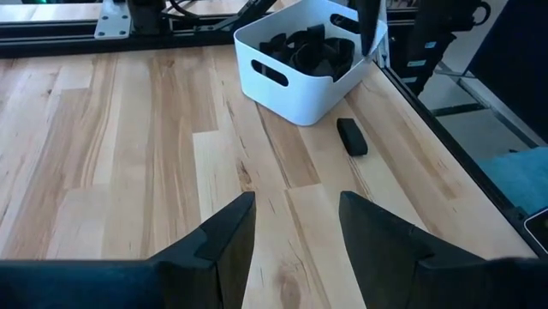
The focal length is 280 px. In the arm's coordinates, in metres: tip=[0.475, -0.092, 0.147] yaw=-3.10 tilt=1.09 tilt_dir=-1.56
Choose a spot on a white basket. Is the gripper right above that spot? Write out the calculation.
White basket: pixel (301, 101)
Spot straight below the gripper: (278, 308)
Gap right in the picture ≈ 0.026 m
Gap up in the picture ≈ 0.209 m
Picture right, in the arm's axes = (cos(yaw), sin(yaw)) = (cos(-3.10), sin(-3.10)) = (-0.999, -0.042)
Picture up, in the arm's axes = (-sin(yaw), cos(yaw)) = (0.042, -0.999)
Move = gap right * picture right + gap up * picture up = 0.026 * (-0.999, -0.042) + 0.209 * (0.042, -0.999) = (-0.017, -0.210) m
Goal = tip + move = (0.475, -0.092) + (-0.017, -0.210) = (0.458, -0.302) m
Distance to move = sqrt((-0.017)^2 + (-0.210)^2) = 0.211 m
Lined up (within 0.02 m)? 0.211 >= 0.02, so no
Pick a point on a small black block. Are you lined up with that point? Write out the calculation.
Small black block: pixel (351, 134)
Spot straight below the gripper: (278, 308)
Gap right in the picture ≈ 0.090 m
Gap up in the picture ≈ 0.191 m
Picture right, in the arm's axes = (cos(yaw), sin(yaw)) = (cos(-3.10), sin(-3.10)) = (-0.999, -0.042)
Picture up, in the arm's axes = (-sin(yaw), cos(yaw)) = (0.042, -0.999)
Move = gap right * picture right + gap up * picture up = 0.090 * (-0.999, -0.042) + 0.191 * (0.042, -0.999) = (-0.082, -0.195) m
Goal = tip + move = (0.475, -0.092) + (-0.082, -0.195) = (0.393, -0.287) m
Distance to move = sqrt((-0.082)^2 + (-0.195)^2) = 0.212 m
Lined up (within 0.02 m)? 0.212 >= 0.02, so no
